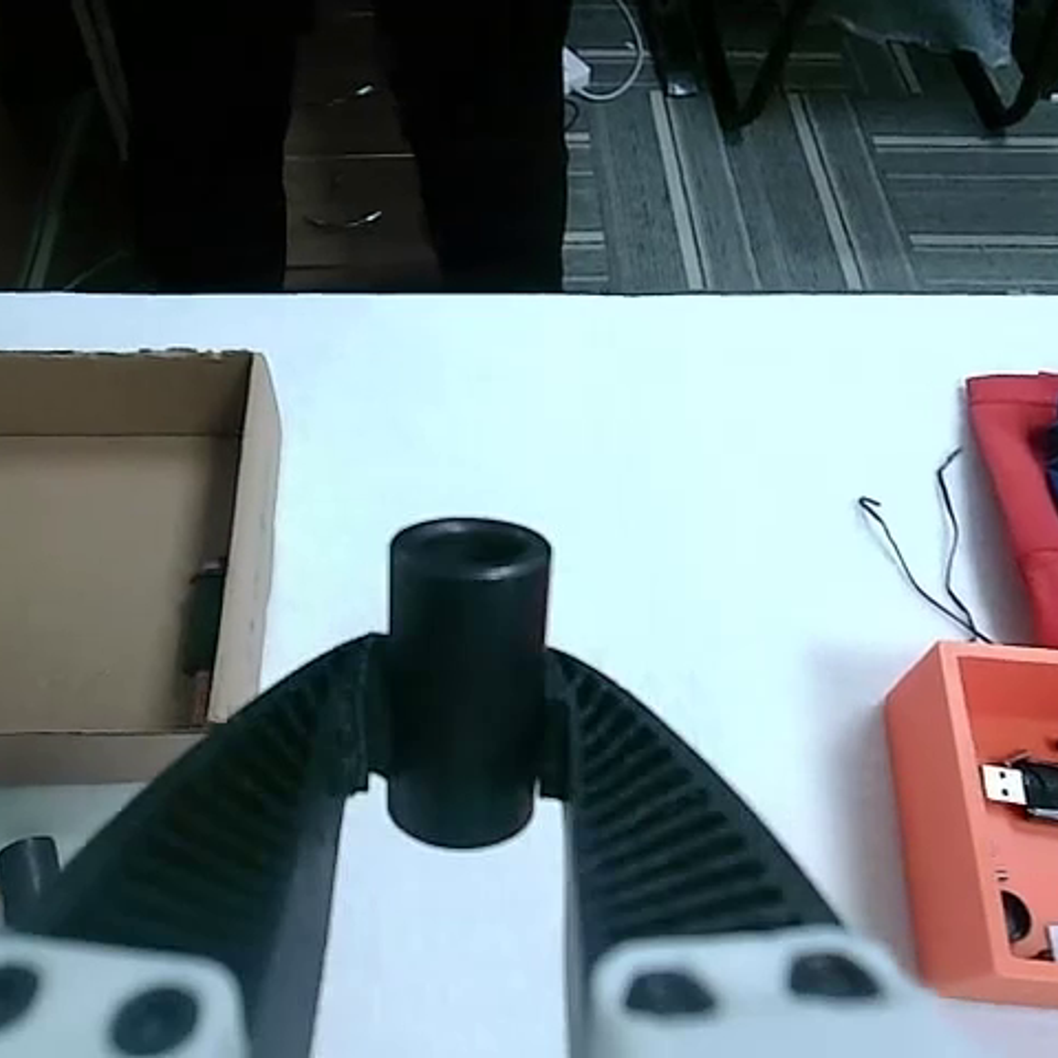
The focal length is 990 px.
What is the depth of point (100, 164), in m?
1.466
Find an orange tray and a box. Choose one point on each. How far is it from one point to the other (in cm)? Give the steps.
Orange tray: at (1030, 860), depth ≈ 32.7 cm
Box: at (56, 375), depth ≈ 38.0 cm
Gap in the image plane ≈ 38.2 cm
Depth gap = 38.0 − 32.7 = 5.3 cm
Straight-line distance = √(gap in the image plane² + depth gap²) = √(38.2² + 5.3²) = 38.6 cm
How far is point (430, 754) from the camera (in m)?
0.139
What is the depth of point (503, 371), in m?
0.436
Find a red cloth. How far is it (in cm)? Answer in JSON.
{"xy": [1021, 486], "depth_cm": 39.1}
